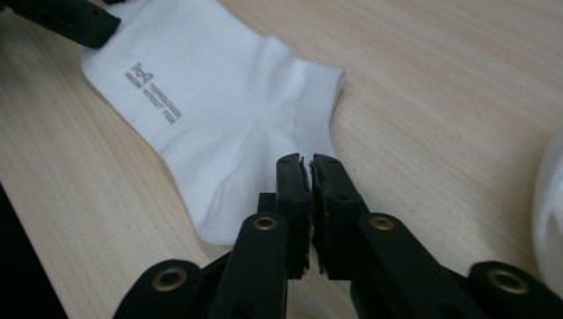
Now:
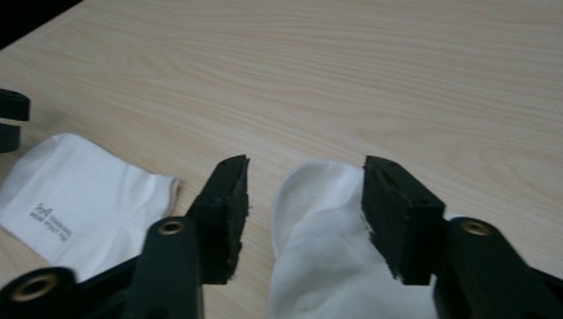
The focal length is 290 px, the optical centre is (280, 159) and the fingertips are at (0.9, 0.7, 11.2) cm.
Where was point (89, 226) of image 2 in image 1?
[207, 111]
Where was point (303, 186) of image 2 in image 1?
out of view
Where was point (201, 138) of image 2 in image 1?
[369, 26]
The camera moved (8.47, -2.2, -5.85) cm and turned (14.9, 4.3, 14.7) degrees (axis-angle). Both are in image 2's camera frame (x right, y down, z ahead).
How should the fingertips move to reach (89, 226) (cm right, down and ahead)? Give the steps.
In image 1: (207, 111)
Lens distortion: small
With the camera's turn undone = (207, 111) rotated by (-14.9, -4.3, -14.7) degrees = (183, 209)
Disparity in x = 183 - 89 = 94 px
Pixels from centre = 183 - 280 = -97 px
Depth = (focal length * move right - pixels from centre * move ahead) / disparity = (290 * 8.47 - (-97) * (-5.85)) / 94 = (2456.3 - 567.45) / 94 = 1888.85 / 94 = 20.1 cm
Right of the camera ~ -13.4 cm
Down from the camera ~ 4.7 cm
Offset = (right, down, depth) - fingertips = (-13.4, 4.7, 20.1) - (0.9, 0.7, 11.2) = (-14.3, 4.0, 8.9) cm
Is that point where the fingertips would close? no
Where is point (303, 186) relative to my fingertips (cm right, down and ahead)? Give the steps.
In image 1: out of view, so can't triangulate
Estimated depth ~ 16.6 cm
Right of the camera = (x - centre x) * depth / focal length = (303 - 280) * 16.6 / 290 = 1.3 cm
Down from the camera = (y - centre y) * depth / focal length = (186 - 159) * 16.6 / 290 = 1.5 cm
Offset = (right, down, depth) - fingertips = (1.3, 1.5, 16.6) - (0.9, 0.7, 11.2) = (0.4, 0.8, 5.4) cm
Is that point where the fingertips would close? no
